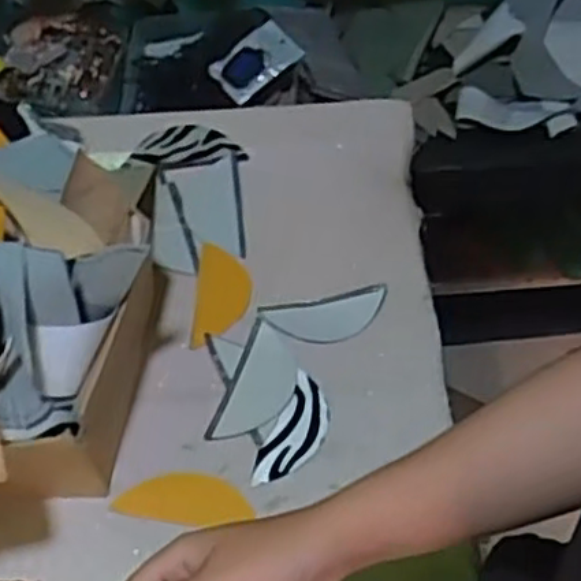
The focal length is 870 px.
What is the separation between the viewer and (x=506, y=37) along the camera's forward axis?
1013 mm

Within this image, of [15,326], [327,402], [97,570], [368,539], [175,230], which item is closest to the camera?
[368,539]

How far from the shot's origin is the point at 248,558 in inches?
17.41

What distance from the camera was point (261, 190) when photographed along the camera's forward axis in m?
0.796

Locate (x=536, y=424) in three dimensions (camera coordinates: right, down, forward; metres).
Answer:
(0.126, 0.069, 0.439)

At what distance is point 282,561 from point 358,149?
47.2 centimetres

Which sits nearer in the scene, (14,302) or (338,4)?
(14,302)

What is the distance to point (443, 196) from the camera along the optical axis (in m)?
1.056

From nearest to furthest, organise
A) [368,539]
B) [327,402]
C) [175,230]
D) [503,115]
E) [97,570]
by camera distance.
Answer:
[368,539] < [97,570] < [327,402] < [175,230] < [503,115]

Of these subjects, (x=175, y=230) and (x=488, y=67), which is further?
(x=488, y=67)

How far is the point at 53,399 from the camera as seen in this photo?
1.824 ft

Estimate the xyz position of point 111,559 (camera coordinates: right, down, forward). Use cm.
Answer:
(-12.3, 18.5, 59.8)

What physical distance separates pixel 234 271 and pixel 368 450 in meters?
0.210

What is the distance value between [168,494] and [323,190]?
0.317 metres

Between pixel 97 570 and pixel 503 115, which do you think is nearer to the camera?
pixel 97 570

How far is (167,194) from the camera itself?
0.799 metres

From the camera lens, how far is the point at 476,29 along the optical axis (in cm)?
105.9

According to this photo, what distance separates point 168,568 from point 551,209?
786 millimetres

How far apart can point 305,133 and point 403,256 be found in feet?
0.535

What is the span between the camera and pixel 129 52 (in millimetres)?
1094

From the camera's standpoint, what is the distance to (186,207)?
78.7cm

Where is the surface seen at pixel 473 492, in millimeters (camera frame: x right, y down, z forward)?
(95, 105, 443)

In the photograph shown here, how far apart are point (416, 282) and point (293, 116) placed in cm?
22.0
